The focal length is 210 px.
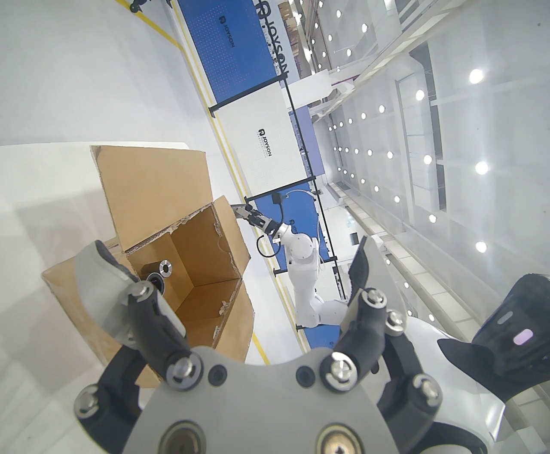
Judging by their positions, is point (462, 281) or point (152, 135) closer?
point (152, 135)

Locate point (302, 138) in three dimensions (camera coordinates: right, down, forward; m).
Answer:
(0.540, -1.274, 2.820)

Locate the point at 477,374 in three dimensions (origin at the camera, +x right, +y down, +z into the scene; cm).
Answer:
(42.4, 28.3, 36.0)

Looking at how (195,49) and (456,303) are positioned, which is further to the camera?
(456,303)

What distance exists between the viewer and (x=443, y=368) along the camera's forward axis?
37.9 centimetres

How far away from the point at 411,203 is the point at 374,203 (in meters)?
1.620

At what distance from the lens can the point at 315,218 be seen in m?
3.284

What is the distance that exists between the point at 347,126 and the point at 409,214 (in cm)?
375.2

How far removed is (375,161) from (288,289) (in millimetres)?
5522

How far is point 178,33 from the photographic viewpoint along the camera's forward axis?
2.529 metres

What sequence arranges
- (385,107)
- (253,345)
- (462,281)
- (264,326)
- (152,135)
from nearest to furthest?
(152,135) < (253,345) < (264,326) < (462,281) < (385,107)

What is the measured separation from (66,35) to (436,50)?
19.960ft

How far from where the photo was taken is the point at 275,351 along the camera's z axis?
9.362 ft

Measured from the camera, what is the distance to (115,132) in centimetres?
124.5

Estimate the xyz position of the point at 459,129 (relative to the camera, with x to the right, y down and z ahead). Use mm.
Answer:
(4001, -2052, 3892)

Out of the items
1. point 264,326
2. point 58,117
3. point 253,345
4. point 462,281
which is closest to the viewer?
point 58,117

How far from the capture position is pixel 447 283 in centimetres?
497.3

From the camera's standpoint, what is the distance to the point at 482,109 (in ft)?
11.003

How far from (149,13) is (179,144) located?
2.460 m

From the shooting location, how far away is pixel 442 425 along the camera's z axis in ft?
1.030

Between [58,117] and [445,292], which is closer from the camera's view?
[58,117]

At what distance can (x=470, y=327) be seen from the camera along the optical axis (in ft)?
13.356

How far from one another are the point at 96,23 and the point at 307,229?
10.390ft
